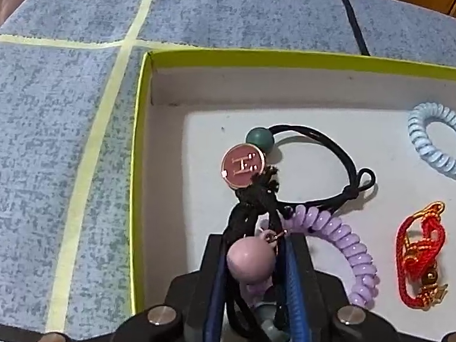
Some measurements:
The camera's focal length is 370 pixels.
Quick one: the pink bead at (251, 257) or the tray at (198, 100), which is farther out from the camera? The farther one is the tray.
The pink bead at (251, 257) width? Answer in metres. Close to 0.014 metres.
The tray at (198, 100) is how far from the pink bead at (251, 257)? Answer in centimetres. Roughly 9.9 centimetres.
